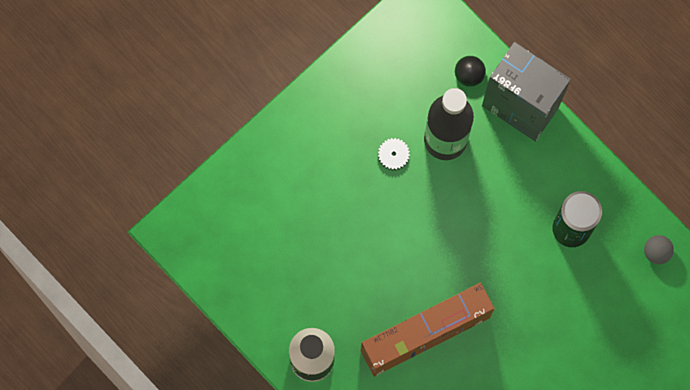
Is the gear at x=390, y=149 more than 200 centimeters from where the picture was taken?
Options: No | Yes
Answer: Yes
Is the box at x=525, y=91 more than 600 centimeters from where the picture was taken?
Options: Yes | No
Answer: No
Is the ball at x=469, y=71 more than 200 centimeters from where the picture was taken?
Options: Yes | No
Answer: Yes
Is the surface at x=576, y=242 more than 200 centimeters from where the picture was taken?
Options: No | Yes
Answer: Yes
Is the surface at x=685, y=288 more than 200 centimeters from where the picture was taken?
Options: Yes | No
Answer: Yes
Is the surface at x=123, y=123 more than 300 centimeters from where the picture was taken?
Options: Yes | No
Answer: Yes
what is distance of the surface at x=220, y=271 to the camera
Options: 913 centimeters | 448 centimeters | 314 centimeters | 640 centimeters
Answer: 314 centimeters
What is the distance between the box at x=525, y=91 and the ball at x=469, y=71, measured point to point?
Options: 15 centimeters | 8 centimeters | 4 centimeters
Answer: 15 centimeters
